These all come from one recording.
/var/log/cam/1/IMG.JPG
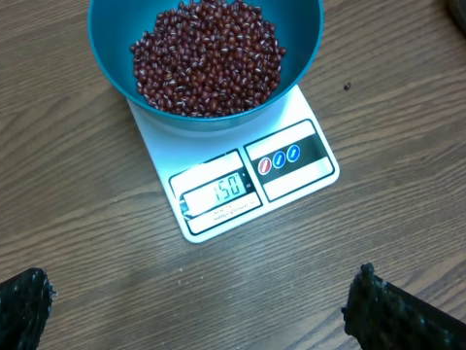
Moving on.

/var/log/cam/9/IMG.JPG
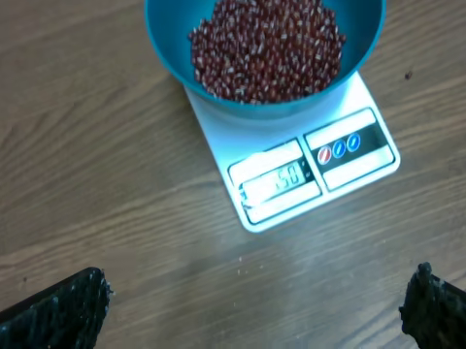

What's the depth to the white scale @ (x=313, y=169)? It's about 10.7 in away.
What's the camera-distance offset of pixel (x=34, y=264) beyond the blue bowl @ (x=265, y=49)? It's 1.6 in deeper.
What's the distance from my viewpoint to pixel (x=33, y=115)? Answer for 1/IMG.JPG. The depth is 11.9 in.
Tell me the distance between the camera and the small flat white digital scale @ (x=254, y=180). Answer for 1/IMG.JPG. Somewhere near 11.2 in.
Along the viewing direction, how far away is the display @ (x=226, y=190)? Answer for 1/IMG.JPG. Estimated at 11.0 in.
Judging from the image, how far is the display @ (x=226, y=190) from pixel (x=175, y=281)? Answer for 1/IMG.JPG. approx 3.6 in
